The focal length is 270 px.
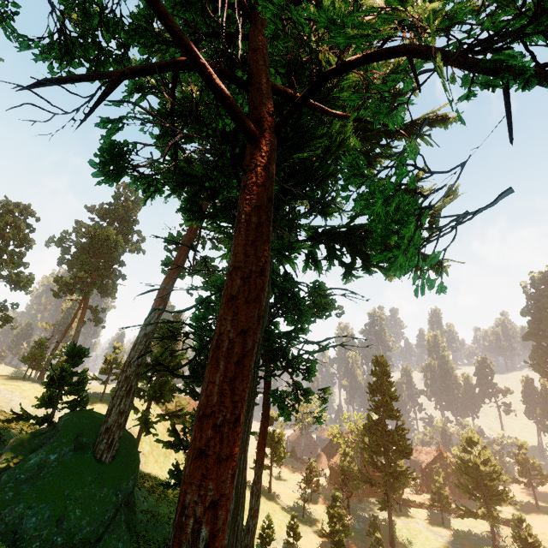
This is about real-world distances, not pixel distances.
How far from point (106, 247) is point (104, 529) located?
150 feet

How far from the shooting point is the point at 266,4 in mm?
2391

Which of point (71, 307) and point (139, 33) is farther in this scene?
point (71, 307)

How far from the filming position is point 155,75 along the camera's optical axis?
19.9 feet

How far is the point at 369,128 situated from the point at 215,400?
1720 centimetres

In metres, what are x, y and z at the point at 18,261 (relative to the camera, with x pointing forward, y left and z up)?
(33.62, 31.37, 1.52)

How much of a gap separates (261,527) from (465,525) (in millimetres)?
38547

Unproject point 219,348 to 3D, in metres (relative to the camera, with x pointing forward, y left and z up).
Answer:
(2.68, 0.53, -0.73)

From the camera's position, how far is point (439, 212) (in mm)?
16688

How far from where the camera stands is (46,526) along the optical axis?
46.6ft

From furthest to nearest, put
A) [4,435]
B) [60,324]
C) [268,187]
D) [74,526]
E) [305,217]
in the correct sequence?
[60,324] > [4,435] > [74,526] > [305,217] > [268,187]

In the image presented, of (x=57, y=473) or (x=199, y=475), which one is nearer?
(x=199, y=475)

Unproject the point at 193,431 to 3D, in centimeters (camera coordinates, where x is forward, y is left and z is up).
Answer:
(254, 74, -146)

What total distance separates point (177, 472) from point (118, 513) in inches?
152

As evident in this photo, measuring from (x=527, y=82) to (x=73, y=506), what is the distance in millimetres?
23804

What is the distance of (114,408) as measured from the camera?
67.2 feet

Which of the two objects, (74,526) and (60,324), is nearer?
(74,526)

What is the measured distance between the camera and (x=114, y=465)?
1928cm

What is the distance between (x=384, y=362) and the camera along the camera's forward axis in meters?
44.5

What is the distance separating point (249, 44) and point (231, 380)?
5173 millimetres

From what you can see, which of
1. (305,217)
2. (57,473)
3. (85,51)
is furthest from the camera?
(57,473)

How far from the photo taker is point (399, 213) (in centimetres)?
220

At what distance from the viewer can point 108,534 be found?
16156 millimetres
